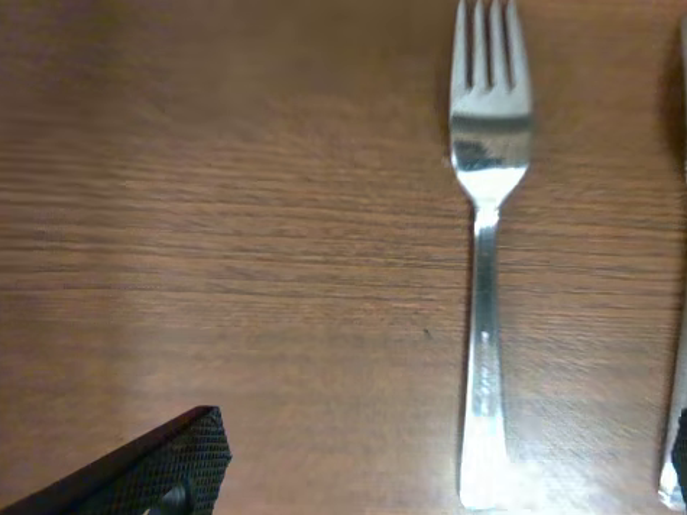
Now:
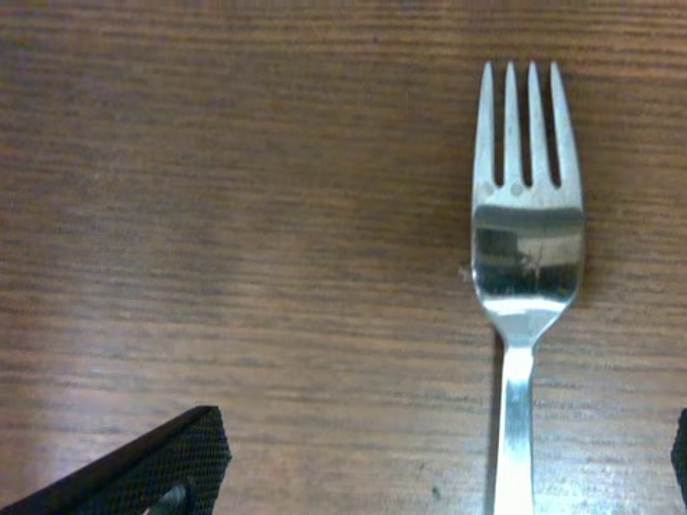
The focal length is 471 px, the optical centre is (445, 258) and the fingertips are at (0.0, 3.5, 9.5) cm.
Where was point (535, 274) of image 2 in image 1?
[496, 155]
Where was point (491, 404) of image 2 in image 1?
[467, 263]
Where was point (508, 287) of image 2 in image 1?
[477, 163]
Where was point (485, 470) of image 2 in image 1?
[463, 315]
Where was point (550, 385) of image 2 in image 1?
[510, 249]
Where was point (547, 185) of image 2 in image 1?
[504, 88]
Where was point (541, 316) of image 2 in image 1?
[502, 187]
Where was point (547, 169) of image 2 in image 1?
[504, 76]
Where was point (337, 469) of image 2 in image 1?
[352, 315]
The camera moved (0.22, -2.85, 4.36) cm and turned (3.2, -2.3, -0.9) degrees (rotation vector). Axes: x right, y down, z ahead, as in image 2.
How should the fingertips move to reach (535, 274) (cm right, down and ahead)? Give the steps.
Same point in image 1: (496, 155)
Lens distortion: small
With the camera's turn undone = (496, 155) rotated by (-3.2, 2.3, 0.9) degrees = (516, 183)
Parallax in y = 183 - 274 = -91 px
Pixels from centre = 183 - 258 = -75 px
Depth = (focal length * move down - pixels from centre * move ahead) / parallax = (471 * (-2.85) - (-75) * 4.36) / (-91) = (-1342.35 - (-327)) / (-91) = -1015.35 / (-91) = 11.2 cm
Right of the camera = (x - centre x) * depth / focal length = (535 - 445) * 11.2 / 471 = 2.1 cm
Down from the camera = (y - centre y) * depth / focal length = (274 - 258) * 11.2 / 471 = 0.4 cm
Offset = (right, down, depth) - fingertips = (2.1, 0.4, 11.2) - (0.0, 3.5, 9.5) = (2.1, -3.1, 1.7) cm
Is that point where the fingertips would close? no
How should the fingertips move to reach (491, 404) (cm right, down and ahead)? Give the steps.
Same point in image 1: (467, 263)
Lens distortion: small
With the camera's turn undone = (467, 263) rotated by (-3.2, 2.3, 0.9) degrees = (486, 290)
Parallax in y = 290 - 404 = -114 px
Pixels from centre = 290 - 258 = 32 px
Depth = (focal length * move down - pixels from centre * move ahead) / parallax = (471 * (-2.85) - 32 * 4.36) / (-114) = (-1342.35 - 139.52) / (-114) = -1481.87 / (-114) = 13.0 cm
Right of the camera = (x - centre x) * depth / focal length = (491 - 445) * 13.0 / 471 = 1.3 cm
Down from the camera = (y - centre y) * depth / focal length = (404 - 258) * 13.0 / 471 = 4.0 cm
Offset = (right, down, depth) - fingertips = (1.3, 4.0, 13.0) - (0.0, 3.5, 9.5) = (1.3, 0.5, 3.5) cm
Is that point where the fingertips would close? no
